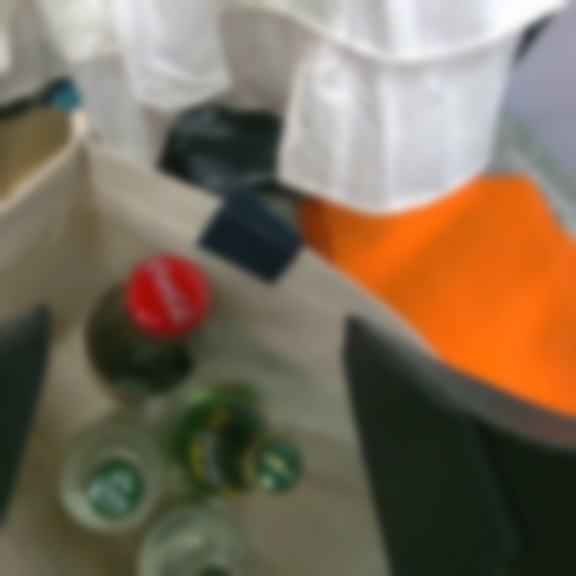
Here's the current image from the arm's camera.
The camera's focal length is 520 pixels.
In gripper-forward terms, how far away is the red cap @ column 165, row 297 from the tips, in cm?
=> 1.3 cm
